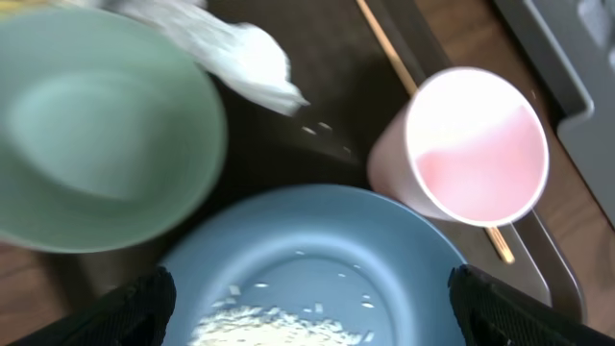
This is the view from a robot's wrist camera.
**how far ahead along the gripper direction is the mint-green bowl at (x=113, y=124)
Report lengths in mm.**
Looks like 113 mm.

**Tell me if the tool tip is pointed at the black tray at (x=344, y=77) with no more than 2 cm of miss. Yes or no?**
no

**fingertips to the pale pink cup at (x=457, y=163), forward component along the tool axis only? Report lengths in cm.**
That'd be 11.8 cm.

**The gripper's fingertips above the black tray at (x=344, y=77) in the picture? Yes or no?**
No.

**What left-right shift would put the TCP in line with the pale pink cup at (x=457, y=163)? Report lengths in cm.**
Something like 9.8 cm to the right.

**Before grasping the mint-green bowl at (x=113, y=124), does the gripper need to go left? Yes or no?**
yes

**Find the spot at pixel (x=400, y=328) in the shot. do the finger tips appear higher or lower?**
The finger tips are higher in the shot.

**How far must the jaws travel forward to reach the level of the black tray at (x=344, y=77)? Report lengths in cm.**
About 17.1 cm along the axis.

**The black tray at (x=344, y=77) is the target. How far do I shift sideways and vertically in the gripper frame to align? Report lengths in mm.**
Move 26 mm to the right and 34 mm up.

